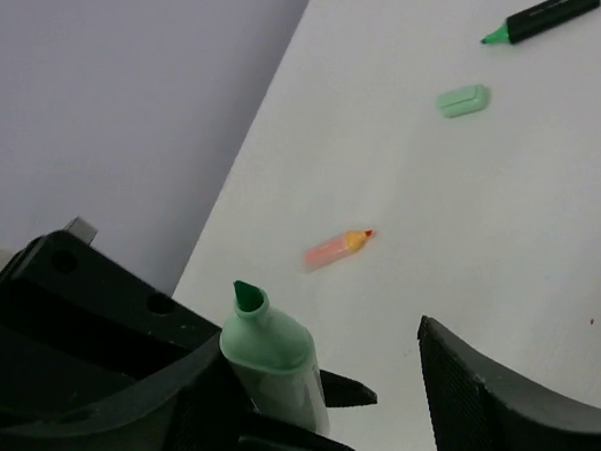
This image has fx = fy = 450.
(1) If a scanner moves across this frame left to right, which of the orange pen seen at column 336, row 246 or the pale green cap seen at column 463, row 100 gets scanned earlier?
A) the orange pen
B) the pale green cap
Solution: A)
(2) In the picture, if the pale green cap seen at column 463, row 100 slid a little to the right, would the sideways gap between the pale green cap seen at column 463, row 100 and the orange pen seen at column 336, row 246 widen?
A) no
B) yes
Solution: B)
(3) Does a band rising from the image's bottom edge touch the pale green cap seen at column 463, row 100 before it touches the orange pen seen at column 336, row 246?
A) yes
B) no
Solution: B)
(4) If I push the black pen seen at column 544, row 16 from its left side, will it move toward the centre or away from the centre of the photo?
A) away from the centre
B) toward the centre
Solution: A)
(5) Cropping away the lower part of the picture bit by bit, which of the black pen seen at column 544, row 16 or the pale green cap seen at column 463, row 100 is the last to remain?
A) the black pen
B) the pale green cap
Solution: A)
